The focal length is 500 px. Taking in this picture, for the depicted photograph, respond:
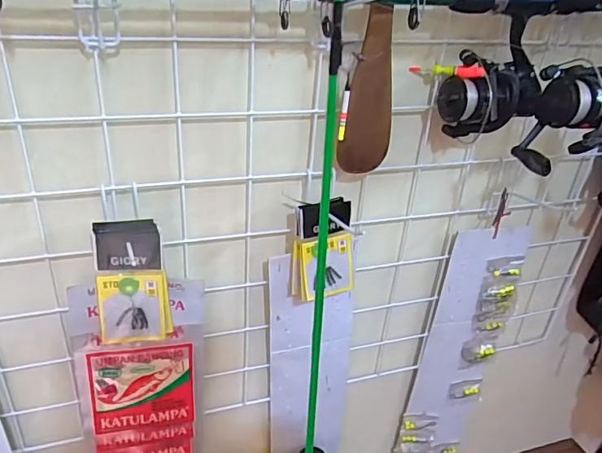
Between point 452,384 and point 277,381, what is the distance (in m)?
0.254

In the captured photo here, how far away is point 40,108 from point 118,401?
0.295 m

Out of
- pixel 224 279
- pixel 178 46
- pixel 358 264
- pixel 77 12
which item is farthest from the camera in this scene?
pixel 358 264

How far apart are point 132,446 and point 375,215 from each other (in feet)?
1.183

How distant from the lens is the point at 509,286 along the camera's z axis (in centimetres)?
60.2

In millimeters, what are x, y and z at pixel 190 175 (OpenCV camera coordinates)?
(-96, -44, 438)

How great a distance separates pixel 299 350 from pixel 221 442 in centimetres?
19.5

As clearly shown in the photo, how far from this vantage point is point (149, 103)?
0.400 meters

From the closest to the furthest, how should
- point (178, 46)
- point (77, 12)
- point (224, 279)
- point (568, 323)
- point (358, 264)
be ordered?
point (77, 12) → point (178, 46) → point (224, 279) → point (358, 264) → point (568, 323)

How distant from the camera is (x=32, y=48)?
35.9cm

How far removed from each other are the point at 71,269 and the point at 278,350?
0.231 m

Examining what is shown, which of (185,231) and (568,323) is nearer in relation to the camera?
(185,231)

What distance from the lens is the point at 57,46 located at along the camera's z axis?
0.365 metres

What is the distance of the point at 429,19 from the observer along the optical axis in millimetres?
446

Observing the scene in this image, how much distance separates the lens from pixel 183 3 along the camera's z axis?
369 millimetres

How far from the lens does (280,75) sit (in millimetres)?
425

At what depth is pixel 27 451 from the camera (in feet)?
1.783

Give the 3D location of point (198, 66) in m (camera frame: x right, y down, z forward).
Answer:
(-0.081, -0.127, 0.397)

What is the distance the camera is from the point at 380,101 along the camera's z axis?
17.38 inches

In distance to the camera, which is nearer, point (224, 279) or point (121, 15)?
point (121, 15)

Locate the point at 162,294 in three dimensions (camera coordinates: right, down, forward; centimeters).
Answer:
(-11.4, 5.6, 41.4)

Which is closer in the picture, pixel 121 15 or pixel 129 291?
pixel 121 15

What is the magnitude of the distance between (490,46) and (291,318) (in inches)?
13.05
